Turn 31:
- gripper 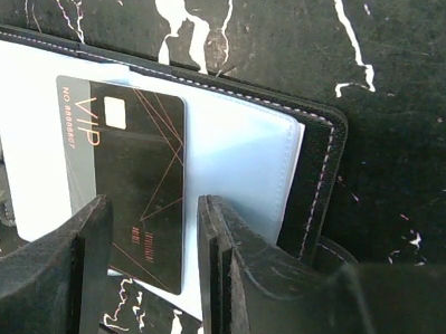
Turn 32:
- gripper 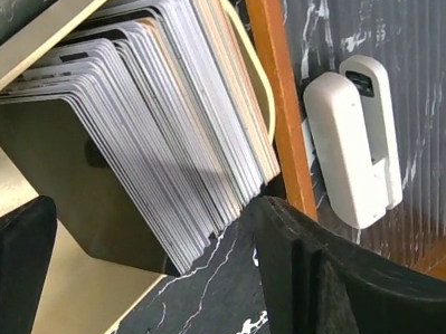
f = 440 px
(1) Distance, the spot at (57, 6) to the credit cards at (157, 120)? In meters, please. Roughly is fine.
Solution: 0.05 m
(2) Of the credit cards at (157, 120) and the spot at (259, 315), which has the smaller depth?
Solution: the credit cards at (157, 120)
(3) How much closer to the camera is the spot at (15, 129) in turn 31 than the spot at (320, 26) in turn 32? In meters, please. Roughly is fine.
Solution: 0.06 m
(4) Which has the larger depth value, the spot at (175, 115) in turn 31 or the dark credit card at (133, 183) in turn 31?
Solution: the dark credit card at (133, 183) in turn 31
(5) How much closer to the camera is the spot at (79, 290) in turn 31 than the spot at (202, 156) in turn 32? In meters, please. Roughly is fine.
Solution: 0.06 m
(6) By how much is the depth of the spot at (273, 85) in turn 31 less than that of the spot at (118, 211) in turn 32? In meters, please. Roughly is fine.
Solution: 0.02 m
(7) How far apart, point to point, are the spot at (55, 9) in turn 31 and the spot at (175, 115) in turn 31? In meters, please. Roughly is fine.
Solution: 0.07 m
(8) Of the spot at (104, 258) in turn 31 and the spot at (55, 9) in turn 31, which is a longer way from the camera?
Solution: the spot at (55, 9) in turn 31
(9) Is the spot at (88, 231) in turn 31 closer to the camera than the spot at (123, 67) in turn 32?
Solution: yes
